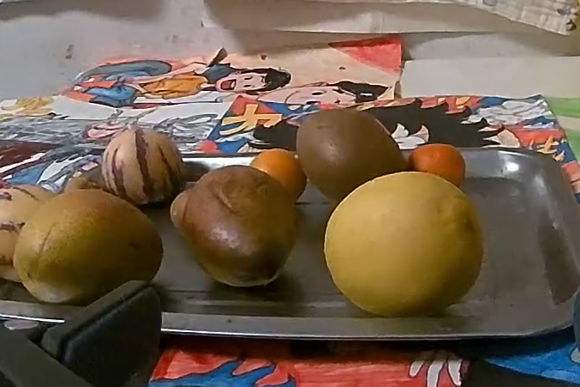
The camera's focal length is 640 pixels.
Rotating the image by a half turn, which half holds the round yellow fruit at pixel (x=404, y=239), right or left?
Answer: Left
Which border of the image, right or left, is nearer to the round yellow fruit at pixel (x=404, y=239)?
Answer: Right
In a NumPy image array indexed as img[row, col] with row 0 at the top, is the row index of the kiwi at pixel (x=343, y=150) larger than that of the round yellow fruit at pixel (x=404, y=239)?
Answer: No
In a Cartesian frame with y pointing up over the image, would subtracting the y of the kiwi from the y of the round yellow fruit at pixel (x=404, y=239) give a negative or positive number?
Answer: Negative
